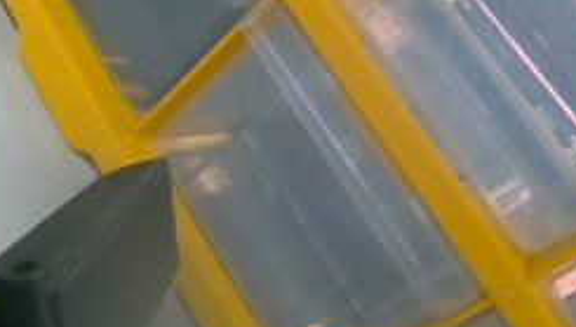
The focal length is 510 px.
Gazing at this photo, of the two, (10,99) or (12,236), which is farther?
(10,99)

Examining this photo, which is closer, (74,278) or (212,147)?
(74,278)

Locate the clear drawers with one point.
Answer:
(316, 219)

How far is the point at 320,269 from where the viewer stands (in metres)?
0.18

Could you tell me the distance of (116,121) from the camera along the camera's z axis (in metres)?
0.21

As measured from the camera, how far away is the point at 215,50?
18.6cm

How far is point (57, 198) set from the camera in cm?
19.9

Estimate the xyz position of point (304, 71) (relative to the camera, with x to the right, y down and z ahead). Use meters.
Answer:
(0.006, -0.030, 0.167)

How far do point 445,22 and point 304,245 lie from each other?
91mm

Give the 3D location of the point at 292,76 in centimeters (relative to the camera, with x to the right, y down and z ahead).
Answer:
(0.2, -2.8, 16.7)

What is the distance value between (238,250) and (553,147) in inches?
4.63

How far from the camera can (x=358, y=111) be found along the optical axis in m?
0.16

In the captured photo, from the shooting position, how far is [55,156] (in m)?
0.21

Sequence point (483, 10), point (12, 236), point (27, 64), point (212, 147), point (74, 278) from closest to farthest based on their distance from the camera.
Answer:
point (74, 278)
point (483, 10)
point (12, 236)
point (212, 147)
point (27, 64)

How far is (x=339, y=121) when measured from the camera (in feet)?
0.54

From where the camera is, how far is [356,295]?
0.18 m

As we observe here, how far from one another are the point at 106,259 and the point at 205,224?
13.0cm

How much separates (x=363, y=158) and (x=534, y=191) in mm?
53
